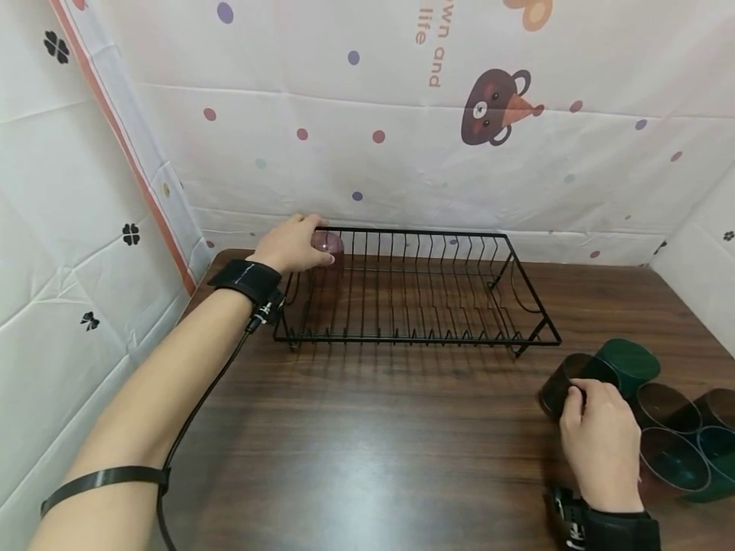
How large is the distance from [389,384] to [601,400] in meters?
0.288

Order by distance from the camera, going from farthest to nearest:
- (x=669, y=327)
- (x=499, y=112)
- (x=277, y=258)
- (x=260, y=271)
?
(x=669, y=327) → (x=499, y=112) → (x=277, y=258) → (x=260, y=271)

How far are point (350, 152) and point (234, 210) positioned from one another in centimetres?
27.5

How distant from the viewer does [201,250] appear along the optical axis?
78.2cm

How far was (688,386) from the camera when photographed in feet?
1.854

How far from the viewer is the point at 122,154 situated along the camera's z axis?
48.5 centimetres

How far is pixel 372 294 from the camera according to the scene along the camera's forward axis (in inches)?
26.19

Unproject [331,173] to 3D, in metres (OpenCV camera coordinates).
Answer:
(-0.064, -0.198, 0.622)

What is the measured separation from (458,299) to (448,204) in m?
0.200

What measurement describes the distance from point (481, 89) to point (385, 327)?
426mm

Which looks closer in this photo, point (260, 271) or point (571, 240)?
point (260, 271)

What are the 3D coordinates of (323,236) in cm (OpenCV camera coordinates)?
(-8.1, -7.9, 65.4)

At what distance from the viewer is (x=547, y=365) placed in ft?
1.939

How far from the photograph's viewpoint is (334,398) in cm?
54.3

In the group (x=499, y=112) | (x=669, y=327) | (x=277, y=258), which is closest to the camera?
(x=277, y=258)

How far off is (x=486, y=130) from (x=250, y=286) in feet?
1.447

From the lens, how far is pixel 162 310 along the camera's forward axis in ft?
2.201

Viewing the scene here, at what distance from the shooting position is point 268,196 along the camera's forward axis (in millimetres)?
666

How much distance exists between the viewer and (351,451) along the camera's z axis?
0.482 meters

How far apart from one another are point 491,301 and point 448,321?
0.103 meters

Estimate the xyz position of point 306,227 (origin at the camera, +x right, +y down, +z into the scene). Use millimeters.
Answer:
(-92, -81, 535)

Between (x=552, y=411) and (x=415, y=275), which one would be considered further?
(x=415, y=275)
